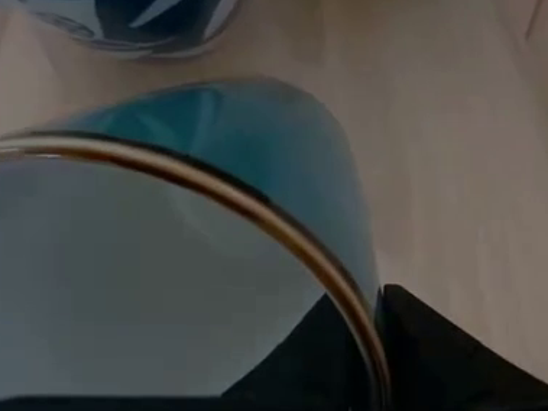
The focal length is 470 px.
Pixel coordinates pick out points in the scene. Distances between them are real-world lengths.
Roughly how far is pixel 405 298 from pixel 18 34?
22.9cm

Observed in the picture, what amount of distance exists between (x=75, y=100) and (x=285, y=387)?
0.710ft

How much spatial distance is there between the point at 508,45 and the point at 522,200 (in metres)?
0.072

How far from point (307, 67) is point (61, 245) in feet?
0.391

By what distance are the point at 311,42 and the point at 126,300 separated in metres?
0.127

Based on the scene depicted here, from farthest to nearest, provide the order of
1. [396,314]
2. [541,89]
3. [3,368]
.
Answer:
[541,89] → [3,368] → [396,314]

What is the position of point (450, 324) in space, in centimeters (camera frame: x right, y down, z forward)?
(3.1, 2.1, 7.9)

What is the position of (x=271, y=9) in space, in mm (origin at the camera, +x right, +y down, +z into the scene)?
(0, -81, 199)

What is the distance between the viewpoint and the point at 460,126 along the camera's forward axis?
0.678 ft

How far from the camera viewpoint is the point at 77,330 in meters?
0.141

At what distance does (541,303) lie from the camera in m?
0.212

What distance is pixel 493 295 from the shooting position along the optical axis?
21.1cm

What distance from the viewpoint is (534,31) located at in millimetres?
247

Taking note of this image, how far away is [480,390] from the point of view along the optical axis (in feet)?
0.186

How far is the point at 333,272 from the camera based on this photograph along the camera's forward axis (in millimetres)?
81

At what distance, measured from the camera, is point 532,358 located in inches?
8.39

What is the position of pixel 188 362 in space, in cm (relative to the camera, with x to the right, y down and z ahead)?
(-2.5, 4.7, 14.1)

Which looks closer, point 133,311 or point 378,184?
point 133,311

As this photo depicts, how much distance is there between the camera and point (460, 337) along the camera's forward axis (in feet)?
0.240

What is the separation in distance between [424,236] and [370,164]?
0.136 ft

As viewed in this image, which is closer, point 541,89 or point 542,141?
point 542,141

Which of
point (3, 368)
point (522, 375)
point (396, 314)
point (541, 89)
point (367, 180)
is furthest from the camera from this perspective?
point (541, 89)

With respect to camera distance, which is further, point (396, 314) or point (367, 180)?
point (367, 180)
